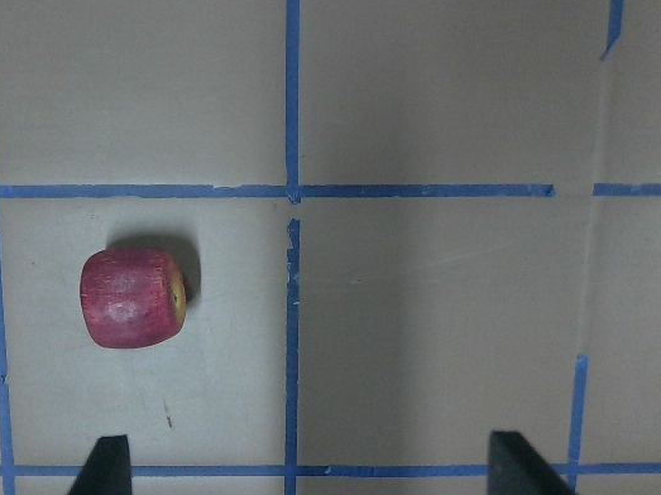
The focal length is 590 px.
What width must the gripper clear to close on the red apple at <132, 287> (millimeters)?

Probably around 73 mm.

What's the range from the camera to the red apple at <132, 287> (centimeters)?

40.9 cm.

